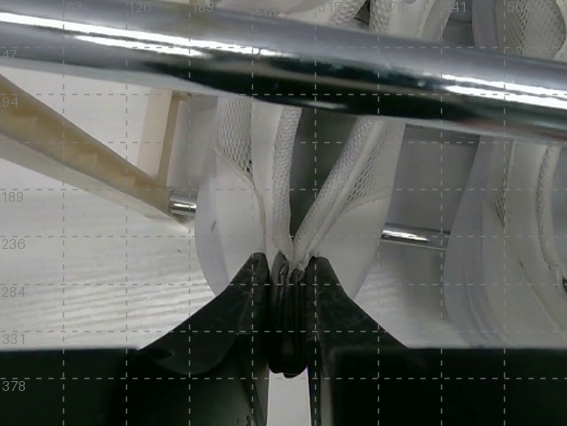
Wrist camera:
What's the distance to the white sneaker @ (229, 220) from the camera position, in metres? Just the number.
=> 0.140
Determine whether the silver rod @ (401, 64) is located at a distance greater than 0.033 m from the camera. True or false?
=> True.
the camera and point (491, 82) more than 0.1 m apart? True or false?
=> False.
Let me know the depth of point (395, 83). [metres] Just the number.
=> 0.066
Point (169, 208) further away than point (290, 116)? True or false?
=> True.
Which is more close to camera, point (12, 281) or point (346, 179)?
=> point (346, 179)
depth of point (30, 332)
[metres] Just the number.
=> 0.230
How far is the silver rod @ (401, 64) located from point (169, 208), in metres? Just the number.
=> 0.165
